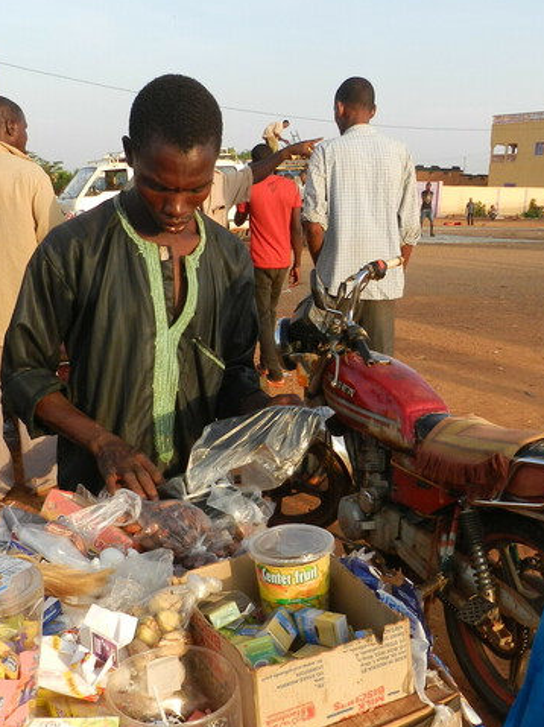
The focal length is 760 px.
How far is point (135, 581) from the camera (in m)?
1.635
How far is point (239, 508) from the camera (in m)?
2.150
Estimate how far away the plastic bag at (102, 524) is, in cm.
192.9
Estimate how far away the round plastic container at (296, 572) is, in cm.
161.9
